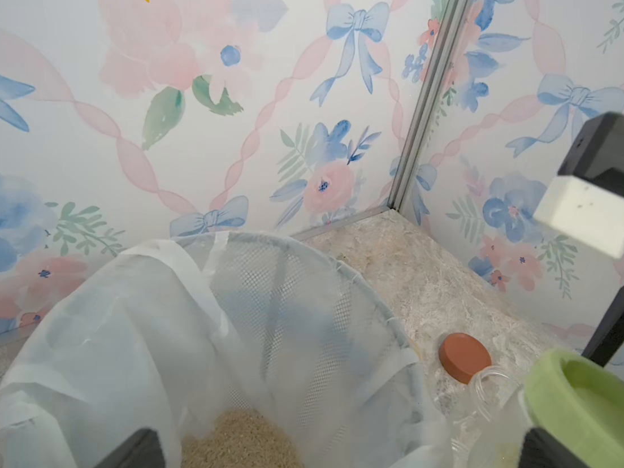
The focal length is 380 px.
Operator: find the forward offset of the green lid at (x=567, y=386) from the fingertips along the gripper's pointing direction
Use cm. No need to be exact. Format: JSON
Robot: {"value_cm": 5}
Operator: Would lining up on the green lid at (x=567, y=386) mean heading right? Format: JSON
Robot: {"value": true}
